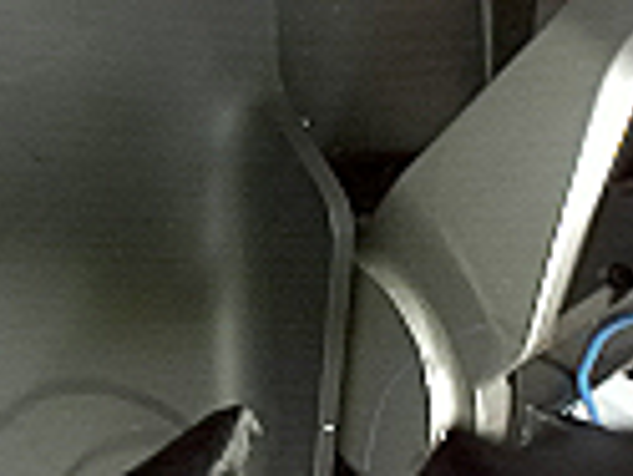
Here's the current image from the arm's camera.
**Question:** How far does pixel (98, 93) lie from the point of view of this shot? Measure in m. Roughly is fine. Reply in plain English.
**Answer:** Along the camera's viewing axis, pixel (98, 93) is 0.15 meters out.

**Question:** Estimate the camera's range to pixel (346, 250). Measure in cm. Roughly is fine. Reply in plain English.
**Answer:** In this image, the depth of pixel (346, 250) is roughly 17 centimeters.

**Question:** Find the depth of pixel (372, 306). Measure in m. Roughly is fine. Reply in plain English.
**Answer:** Pixel (372, 306) has a depth from the camera of 0.18 meters.

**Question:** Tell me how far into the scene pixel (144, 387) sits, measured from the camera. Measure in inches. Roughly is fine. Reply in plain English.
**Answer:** From the viewpoint of this photo, pixel (144, 387) is 7 inches away.

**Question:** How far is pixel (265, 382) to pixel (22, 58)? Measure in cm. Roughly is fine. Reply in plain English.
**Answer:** A string stretched from pixel (265, 382) to pixel (22, 58) would measure 15 centimeters.

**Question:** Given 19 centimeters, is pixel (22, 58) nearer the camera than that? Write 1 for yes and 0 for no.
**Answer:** 1

